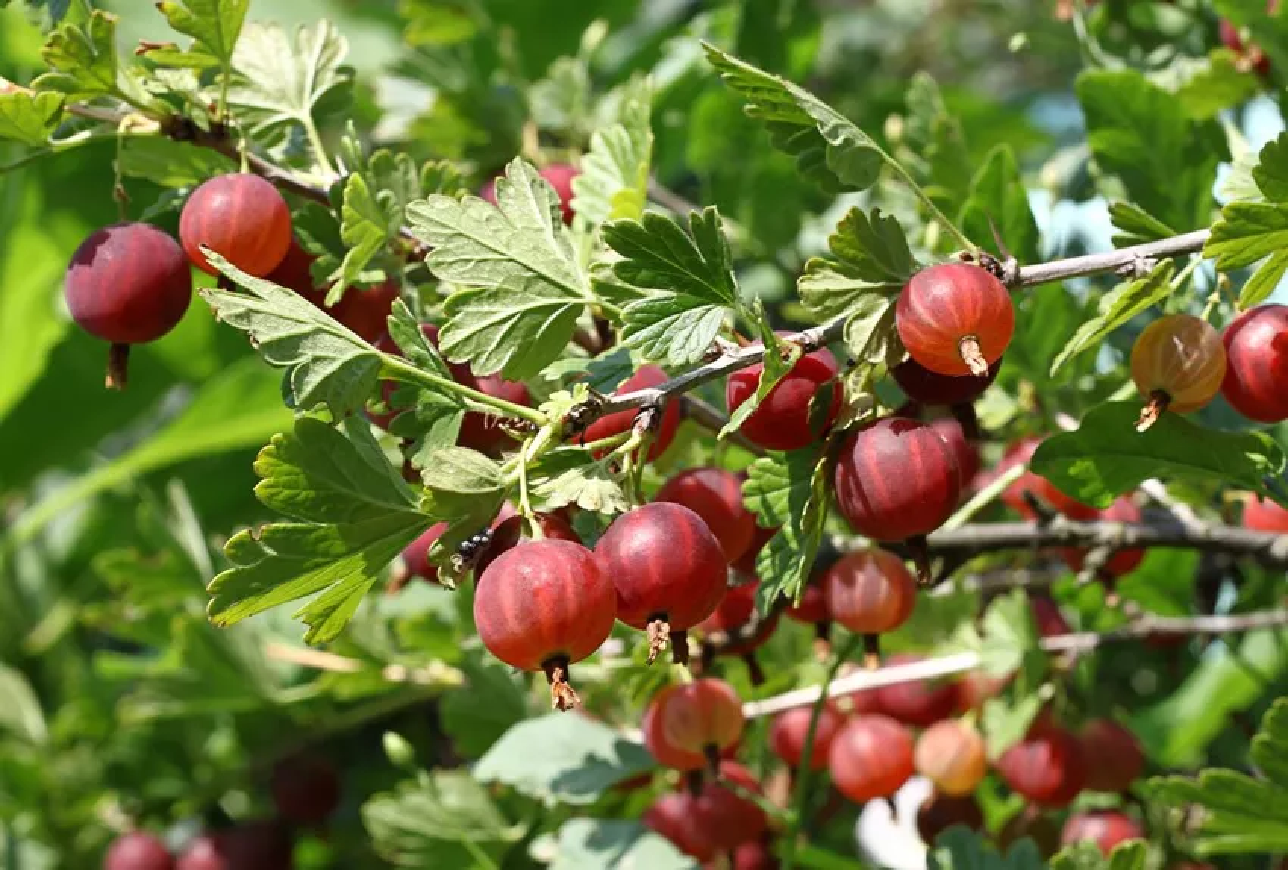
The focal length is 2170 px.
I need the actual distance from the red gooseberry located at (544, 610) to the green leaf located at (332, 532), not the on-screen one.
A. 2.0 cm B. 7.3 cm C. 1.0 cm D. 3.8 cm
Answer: D
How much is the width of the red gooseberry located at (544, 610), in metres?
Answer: 0.019 m
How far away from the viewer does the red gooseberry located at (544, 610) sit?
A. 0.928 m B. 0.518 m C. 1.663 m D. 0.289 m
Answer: D
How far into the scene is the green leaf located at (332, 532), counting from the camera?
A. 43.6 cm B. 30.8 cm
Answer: B
